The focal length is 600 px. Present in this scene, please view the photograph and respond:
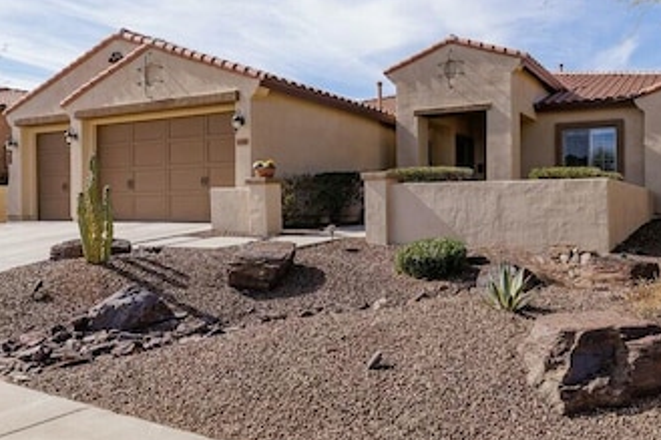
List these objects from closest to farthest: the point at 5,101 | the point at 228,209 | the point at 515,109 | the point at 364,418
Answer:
1. the point at 364,418
2. the point at 228,209
3. the point at 515,109
4. the point at 5,101

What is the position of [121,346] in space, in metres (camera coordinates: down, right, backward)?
(1.34, -2.11, -6.78)

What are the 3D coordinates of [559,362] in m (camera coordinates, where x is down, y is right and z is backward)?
(1.11, 1.78, -4.40)

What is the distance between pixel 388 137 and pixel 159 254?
1085 centimetres

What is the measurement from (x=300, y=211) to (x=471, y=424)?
11.1 metres

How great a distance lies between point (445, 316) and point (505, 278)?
0.84 meters

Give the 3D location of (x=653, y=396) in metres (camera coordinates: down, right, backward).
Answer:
(1.35, 2.46, -4.18)

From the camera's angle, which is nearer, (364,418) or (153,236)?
(364,418)

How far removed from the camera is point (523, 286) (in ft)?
23.4

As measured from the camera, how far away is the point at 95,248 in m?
9.68

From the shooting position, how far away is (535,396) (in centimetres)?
440

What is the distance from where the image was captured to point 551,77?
18.5 meters

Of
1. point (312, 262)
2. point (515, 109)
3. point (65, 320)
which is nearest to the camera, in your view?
point (65, 320)

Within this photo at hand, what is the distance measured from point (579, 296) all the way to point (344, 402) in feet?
12.6

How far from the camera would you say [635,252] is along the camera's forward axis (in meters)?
10.5

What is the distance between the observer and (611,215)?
10205 mm

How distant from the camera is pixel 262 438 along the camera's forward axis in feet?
14.3

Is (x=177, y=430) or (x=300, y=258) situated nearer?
(x=177, y=430)

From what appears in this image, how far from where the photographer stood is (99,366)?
6268mm

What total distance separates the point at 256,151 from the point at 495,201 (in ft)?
21.9

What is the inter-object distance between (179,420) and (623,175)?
14907 millimetres

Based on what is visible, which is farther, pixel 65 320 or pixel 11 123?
pixel 11 123

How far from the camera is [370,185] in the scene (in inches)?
457
